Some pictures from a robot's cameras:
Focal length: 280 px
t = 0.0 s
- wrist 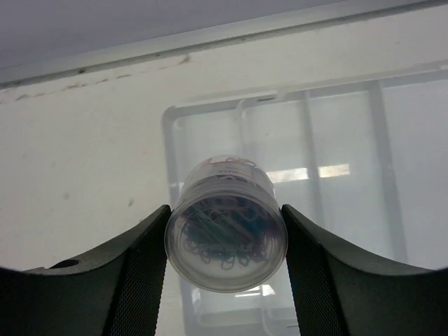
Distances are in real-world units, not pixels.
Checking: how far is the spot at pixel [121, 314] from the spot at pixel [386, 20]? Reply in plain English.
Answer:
42.8 cm or so.
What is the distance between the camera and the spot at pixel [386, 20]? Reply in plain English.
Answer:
Roughly 34.9 cm.
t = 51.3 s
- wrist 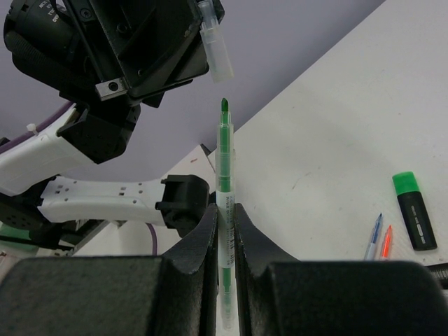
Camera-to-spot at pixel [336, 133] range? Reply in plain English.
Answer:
I'd say 49.9 cm.
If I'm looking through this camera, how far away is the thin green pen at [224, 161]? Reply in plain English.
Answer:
It's about 13.1 cm away.
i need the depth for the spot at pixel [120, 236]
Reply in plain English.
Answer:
Maybe 72.1 cm.
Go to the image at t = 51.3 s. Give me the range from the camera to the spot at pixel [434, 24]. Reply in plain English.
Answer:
Maybe 50.5 cm.
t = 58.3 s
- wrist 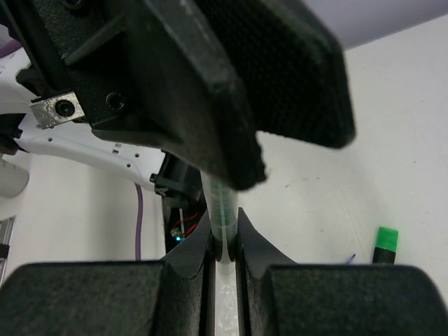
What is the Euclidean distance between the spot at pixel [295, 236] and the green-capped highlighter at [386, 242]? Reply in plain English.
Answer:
Approximately 13.1 cm.
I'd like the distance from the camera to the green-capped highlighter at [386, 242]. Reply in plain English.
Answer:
Depth: 39.1 cm.
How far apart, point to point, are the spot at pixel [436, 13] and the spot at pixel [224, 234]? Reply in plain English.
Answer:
~74.9 cm
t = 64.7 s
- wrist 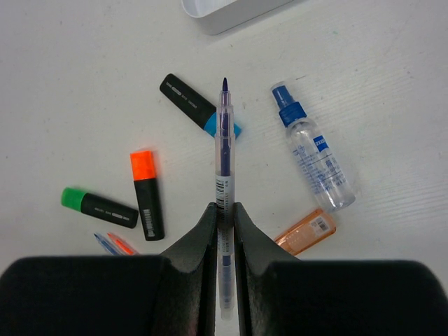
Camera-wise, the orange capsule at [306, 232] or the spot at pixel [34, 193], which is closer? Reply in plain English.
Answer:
I'd say the orange capsule at [306, 232].
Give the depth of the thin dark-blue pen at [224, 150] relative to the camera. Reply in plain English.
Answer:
It's about 13.3 cm away.
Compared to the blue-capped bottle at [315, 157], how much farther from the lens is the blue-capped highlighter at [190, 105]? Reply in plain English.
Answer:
4.5 cm behind.
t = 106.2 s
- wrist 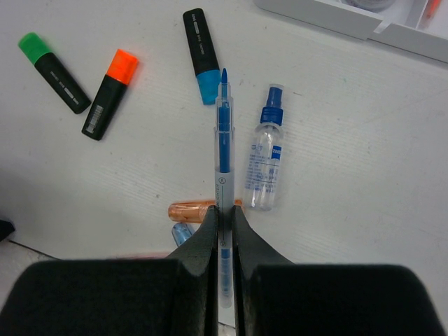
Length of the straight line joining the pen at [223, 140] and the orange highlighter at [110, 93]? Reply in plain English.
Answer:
23.5 cm or so.
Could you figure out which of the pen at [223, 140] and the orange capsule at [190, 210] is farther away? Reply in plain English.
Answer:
It would be the orange capsule.
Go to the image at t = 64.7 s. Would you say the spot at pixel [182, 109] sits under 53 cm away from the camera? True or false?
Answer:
true
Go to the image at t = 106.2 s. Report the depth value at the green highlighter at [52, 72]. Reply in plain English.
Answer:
It's about 31.1 cm away.
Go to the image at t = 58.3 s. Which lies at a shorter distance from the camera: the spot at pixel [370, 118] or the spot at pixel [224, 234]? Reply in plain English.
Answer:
The spot at pixel [224, 234].
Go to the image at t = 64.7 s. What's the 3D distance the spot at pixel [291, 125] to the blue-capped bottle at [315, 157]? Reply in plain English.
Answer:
Estimated: 3.7 cm.
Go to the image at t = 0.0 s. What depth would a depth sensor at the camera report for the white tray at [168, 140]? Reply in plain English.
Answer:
About 35.4 cm.
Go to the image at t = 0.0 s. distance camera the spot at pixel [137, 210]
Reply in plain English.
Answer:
Close to 35.2 cm.
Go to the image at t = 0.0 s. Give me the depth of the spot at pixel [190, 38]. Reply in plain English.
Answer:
Roughly 36.5 cm.
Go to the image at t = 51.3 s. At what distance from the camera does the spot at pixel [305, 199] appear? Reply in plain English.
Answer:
45.8 cm or so.
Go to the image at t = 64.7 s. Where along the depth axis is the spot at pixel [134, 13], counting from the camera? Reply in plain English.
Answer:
Roughly 32.2 cm.
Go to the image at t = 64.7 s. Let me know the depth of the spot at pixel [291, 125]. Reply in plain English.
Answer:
Roughly 25.6 cm from the viewpoint.
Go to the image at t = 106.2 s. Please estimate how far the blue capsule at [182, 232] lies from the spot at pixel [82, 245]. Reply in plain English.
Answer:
They're about 12.8 cm apart.
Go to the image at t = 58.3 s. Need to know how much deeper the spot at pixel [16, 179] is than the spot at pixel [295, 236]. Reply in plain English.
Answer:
Estimated 19.5 cm.
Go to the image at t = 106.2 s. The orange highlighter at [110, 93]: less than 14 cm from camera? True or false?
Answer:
false
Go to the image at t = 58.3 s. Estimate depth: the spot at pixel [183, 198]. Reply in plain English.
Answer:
Depth: 39.6 cm.
